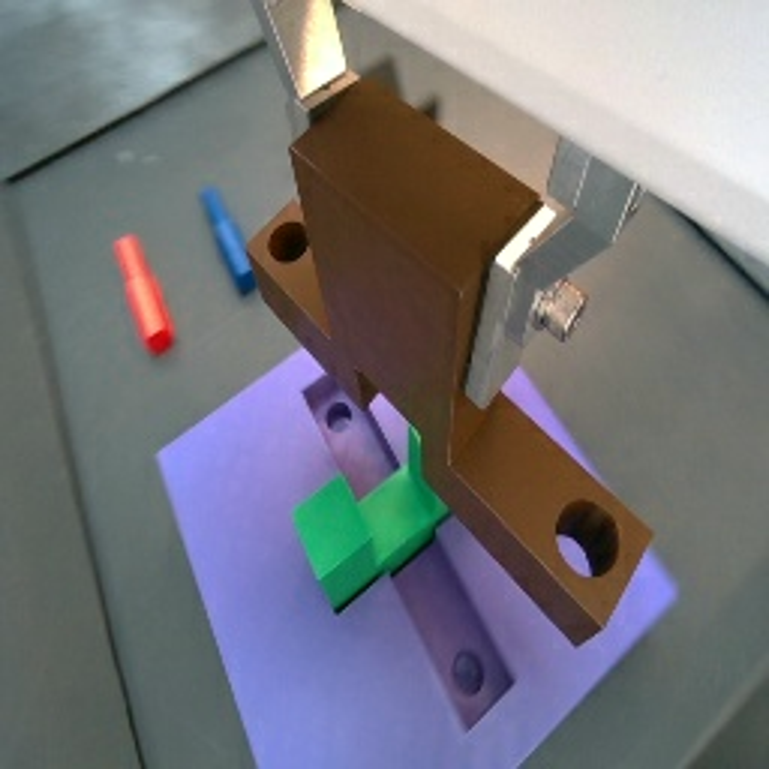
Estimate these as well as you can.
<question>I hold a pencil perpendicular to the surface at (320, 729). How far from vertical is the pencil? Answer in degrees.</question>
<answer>~1°</answer>
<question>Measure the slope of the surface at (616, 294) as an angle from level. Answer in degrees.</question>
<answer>~0°</answer>
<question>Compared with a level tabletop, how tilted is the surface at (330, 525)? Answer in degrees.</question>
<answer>~1°</answer>
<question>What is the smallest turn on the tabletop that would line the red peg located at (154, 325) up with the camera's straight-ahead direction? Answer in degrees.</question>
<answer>~29°</answer>
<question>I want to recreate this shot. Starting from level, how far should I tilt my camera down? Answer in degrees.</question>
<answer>~60°</answer>
